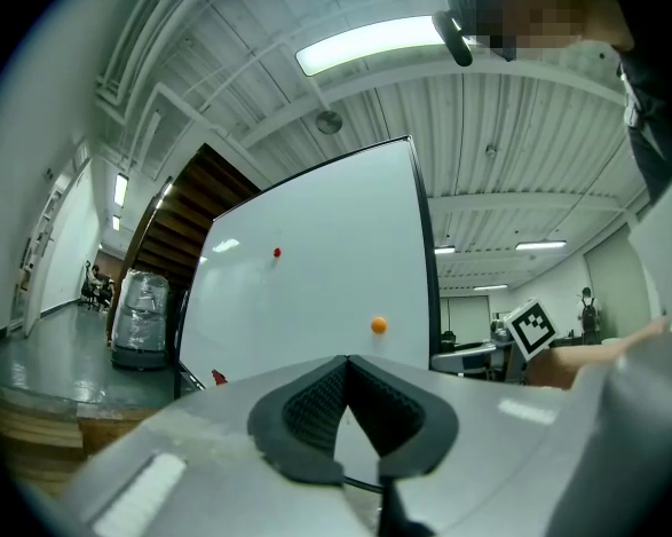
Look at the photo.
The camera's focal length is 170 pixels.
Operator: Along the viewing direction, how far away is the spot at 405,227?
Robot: 13.8 in
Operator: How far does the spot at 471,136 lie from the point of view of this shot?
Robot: 46.0 in
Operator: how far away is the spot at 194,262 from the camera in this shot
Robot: 97.9 in
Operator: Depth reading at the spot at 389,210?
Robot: 15.0 in
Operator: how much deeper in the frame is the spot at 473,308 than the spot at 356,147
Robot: 111.0 in
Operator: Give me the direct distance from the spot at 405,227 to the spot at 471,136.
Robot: 73.5 in
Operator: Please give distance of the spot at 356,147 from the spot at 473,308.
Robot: 215.9 in
